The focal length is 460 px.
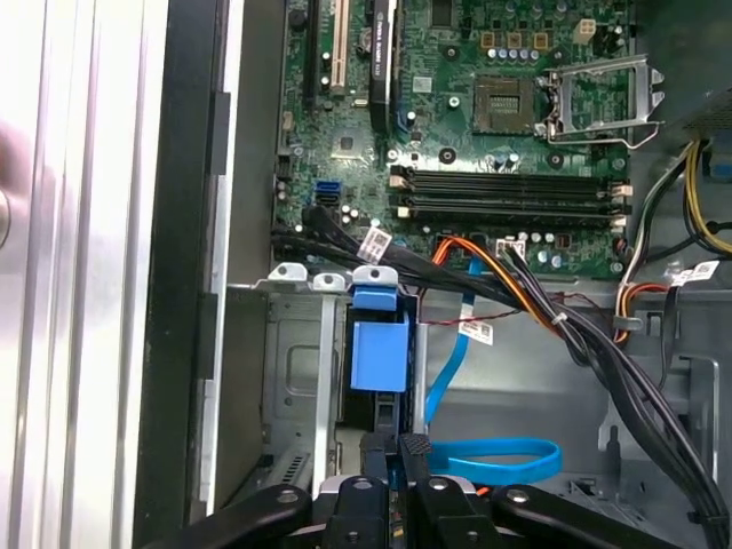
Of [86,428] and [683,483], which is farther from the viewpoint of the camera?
[86,428]

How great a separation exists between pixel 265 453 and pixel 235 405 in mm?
93

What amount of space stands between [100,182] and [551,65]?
0.348 m

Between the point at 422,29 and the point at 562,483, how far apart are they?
338mm

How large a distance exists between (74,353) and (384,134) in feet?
0.942

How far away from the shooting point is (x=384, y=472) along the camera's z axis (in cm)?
13.3

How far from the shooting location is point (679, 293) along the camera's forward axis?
0.798 ft

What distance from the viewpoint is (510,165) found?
1.030 ft

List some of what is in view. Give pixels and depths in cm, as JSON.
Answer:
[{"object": "drive cage", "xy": [293, 389], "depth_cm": 33.1}]

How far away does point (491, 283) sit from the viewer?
267mm

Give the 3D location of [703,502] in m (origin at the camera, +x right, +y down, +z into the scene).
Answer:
(0.146, 0.095, 0.192)

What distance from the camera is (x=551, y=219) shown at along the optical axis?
0.972ft

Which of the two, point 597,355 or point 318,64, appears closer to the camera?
point 597,355

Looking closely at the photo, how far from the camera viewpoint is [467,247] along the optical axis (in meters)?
0.278

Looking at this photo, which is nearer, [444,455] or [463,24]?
[444,455]

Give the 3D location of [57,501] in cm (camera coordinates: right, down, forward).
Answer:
(-23.2, 16.9, 34.1)

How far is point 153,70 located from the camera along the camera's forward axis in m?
0.353

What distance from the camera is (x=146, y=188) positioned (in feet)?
1.143
